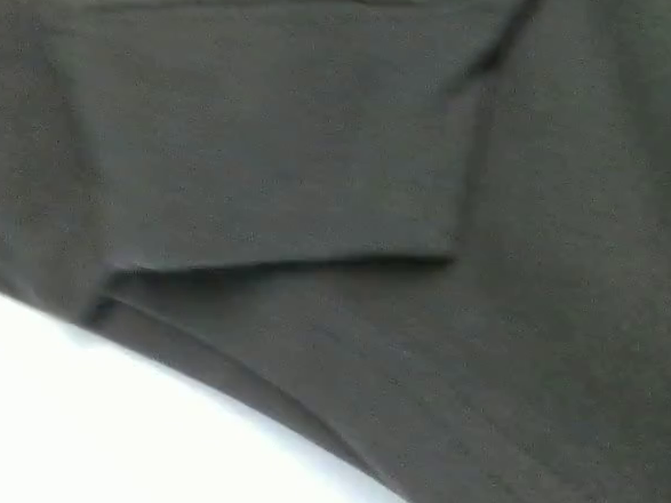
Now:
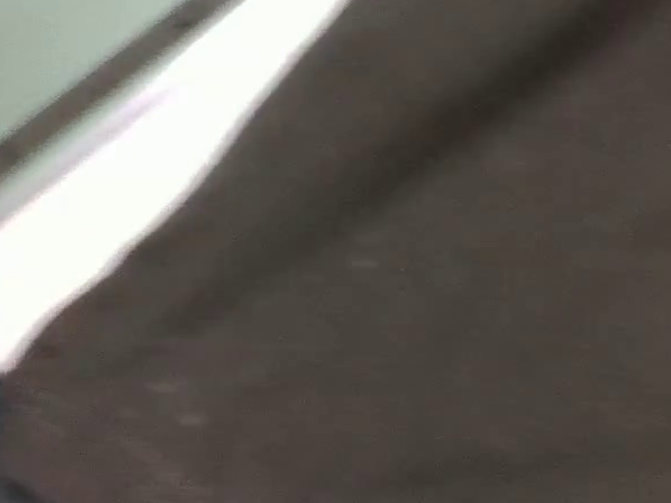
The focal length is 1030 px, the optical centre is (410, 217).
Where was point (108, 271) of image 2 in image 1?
out of view
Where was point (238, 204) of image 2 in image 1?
out of view
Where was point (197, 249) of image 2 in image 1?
out of view
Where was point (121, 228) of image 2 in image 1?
out of view
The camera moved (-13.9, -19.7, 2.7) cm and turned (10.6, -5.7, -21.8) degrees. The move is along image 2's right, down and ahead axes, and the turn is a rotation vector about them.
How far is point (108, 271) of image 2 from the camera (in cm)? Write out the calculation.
In image 1: out of view, so can't triangulate
Estimated depth ≈ 28.0 cm
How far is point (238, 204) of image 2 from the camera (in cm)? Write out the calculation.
In image 1: out of view, so can't triangulate
Estimated depth ≈ 27.7 cm
